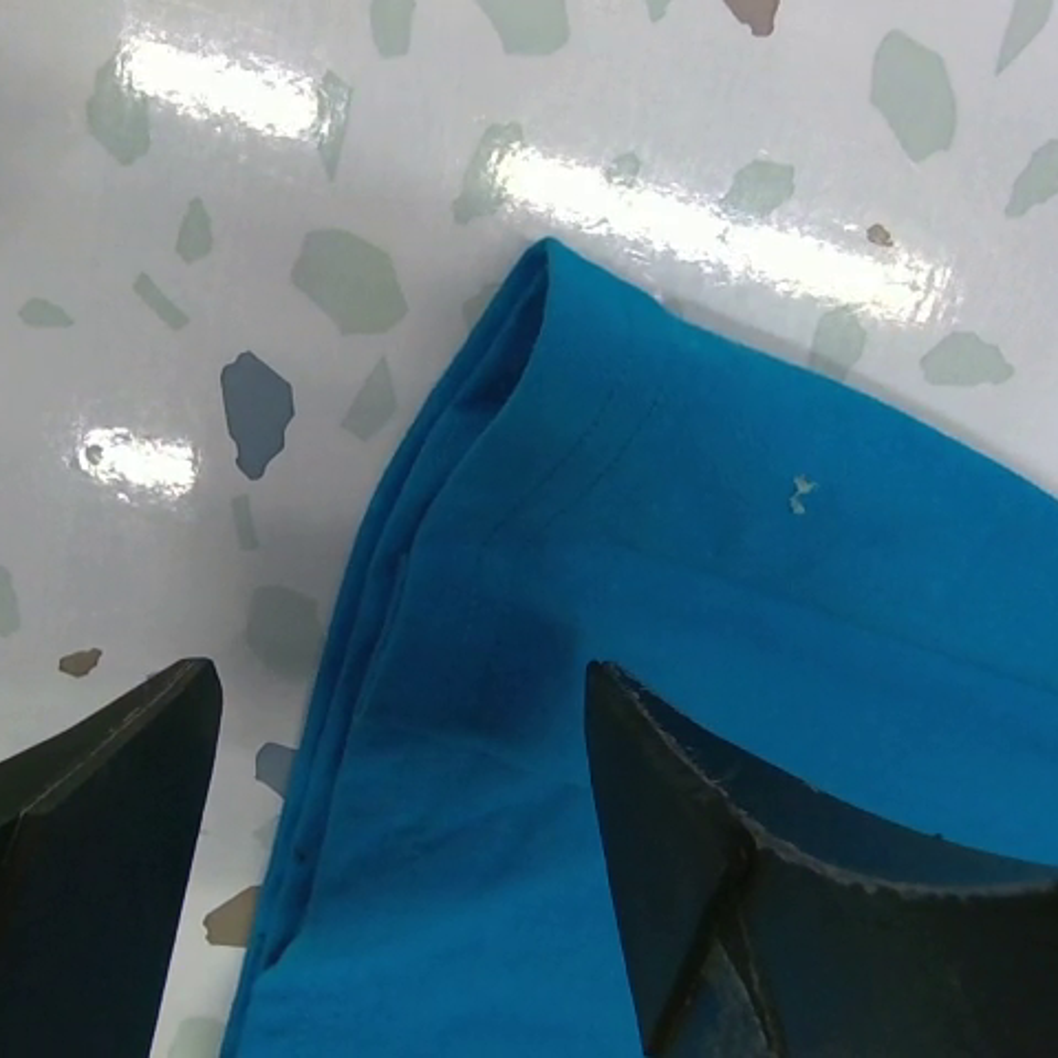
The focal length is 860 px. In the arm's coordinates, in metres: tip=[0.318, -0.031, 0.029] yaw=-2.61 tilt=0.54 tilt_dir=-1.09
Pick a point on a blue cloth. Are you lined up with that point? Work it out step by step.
Blue cloth: at (909, 633)
Going straight down, the gripper lands at: (399, 649)
Error right in the image ≈ 0.096 m
Error up in the image ≈ 0.004 m
Image right, in the arm's axes = (cos(yaw), sin(yaw)) = (cos(-2.61), sin(-2.61)) = (-0.862, -0.507)
Image up, in the arm's axes = (-sin(yaw), cos(yaw)) = (0.507, -0.862)
Move = error right × image right + error up × image up = 0.096 × (-0.862, -0.507) + 0.004 × (0.507, -0.862) = (-0.081, -0.052) m
New position = tip + move = (0.318, -0.031) + (-0.081, -0.052) = (0.237, -0.083) m
Distance to move = √((-0.081)² + (-0.052)²) = 0.096 m
Lined up (within 0.02 m)? 0.096 ≥ 0.02, so no
